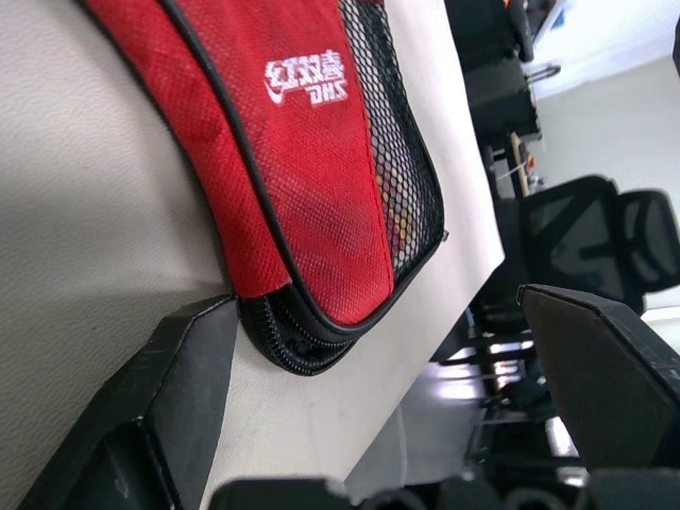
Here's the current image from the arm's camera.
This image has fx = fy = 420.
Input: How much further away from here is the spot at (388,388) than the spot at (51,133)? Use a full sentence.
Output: The offset in depth of the spot at (388,388) relative to the spot at (51,133) is 0.123 m.
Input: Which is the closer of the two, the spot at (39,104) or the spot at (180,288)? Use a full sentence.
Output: Measured from the camera, the closer of the spot at (39,104) and the spot at (180,288) is the spot at (39,104).
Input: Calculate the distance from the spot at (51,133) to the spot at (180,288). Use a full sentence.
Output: The straight-line distance between the spot at (51,133) and the spot at (180,288) is 0.042 m.
